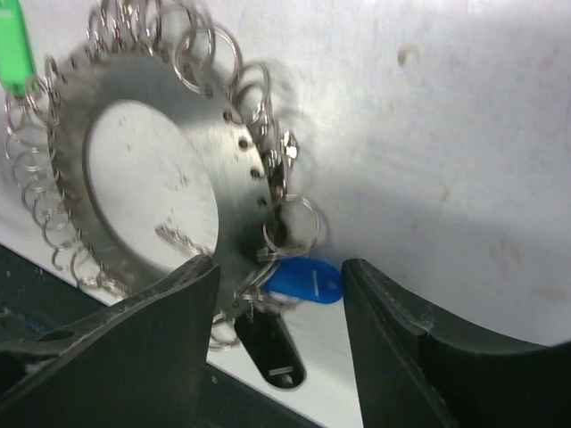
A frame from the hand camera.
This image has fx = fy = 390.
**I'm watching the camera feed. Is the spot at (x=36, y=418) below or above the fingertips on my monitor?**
below

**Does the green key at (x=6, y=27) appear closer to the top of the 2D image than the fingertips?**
yes

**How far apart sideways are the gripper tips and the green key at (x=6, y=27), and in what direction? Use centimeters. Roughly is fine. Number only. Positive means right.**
-13

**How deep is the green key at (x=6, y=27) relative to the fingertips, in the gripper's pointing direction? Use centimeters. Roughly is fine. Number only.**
10

